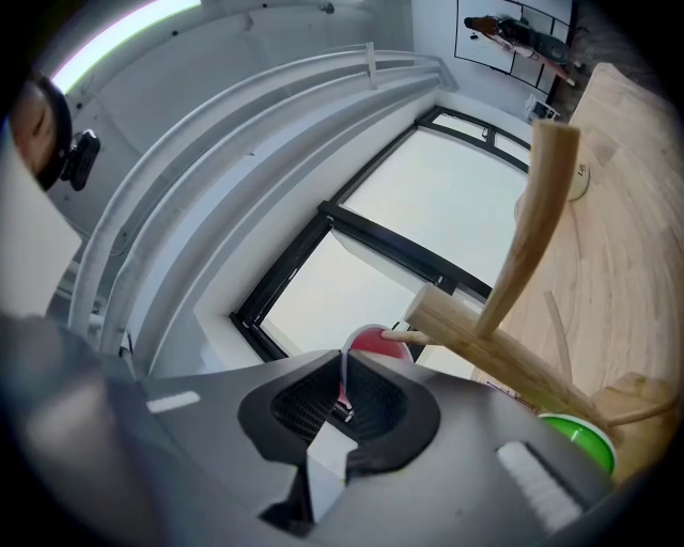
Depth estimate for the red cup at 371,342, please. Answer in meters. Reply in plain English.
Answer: In this image, the depth of the red cup at 371,342 is roughly 0.130 meters.
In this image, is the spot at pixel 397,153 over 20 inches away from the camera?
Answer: yes
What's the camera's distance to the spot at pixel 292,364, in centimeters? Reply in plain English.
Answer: The depth of the spot at pixel 292,364 is 7.7 centimeters.
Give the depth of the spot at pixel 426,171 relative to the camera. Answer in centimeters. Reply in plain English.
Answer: From the viewpoint of this photo, the spot at pixel 426,171 is 109.8 centimeters away.
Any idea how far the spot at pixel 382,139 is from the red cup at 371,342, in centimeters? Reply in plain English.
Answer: Going straight from the spot at pixel 382,139 to the red cup at 371,342 covers 158.1 centimeters.
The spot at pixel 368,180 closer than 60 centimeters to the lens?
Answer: no
